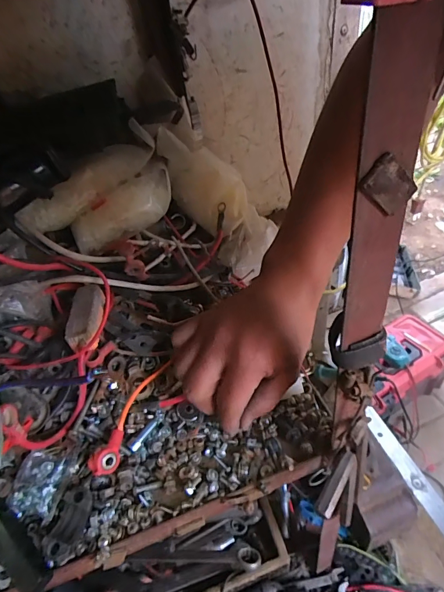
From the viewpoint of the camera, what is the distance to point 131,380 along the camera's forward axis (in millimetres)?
323

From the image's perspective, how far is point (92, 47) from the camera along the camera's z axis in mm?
393

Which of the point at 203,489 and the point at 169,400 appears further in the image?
the point at 169,400

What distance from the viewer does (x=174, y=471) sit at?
0.949 ft

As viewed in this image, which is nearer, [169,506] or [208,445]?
[169,506]

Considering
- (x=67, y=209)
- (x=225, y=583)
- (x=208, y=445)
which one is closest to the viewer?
(x=208, y=445)

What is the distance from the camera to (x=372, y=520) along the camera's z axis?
1.668ft

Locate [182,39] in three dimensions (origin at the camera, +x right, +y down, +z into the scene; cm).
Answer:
(-4.1, -26.2, 38.1)

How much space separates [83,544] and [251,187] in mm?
468

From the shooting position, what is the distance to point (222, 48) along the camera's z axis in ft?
1.416

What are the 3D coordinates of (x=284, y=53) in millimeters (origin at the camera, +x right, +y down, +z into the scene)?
(75, -292, 451)

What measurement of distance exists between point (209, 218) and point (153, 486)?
0.260 meters

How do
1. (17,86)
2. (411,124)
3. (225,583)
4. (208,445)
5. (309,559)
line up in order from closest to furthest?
1. (411,124)
2. (208,445)
3. (17,86)
4. (225,583)
5. (309,559)

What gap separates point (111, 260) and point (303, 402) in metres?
0.216

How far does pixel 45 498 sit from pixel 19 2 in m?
0.437

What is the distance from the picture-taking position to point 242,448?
0.971 feet

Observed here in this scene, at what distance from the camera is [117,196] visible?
350 millimetres

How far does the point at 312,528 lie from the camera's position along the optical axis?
56.5cm

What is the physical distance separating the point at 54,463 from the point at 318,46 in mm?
531

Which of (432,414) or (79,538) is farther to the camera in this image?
(432,414)

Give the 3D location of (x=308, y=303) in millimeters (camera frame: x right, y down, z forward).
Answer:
(66, 6, 287)

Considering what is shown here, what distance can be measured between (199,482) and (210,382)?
7.8 cm

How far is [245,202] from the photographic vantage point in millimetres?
414
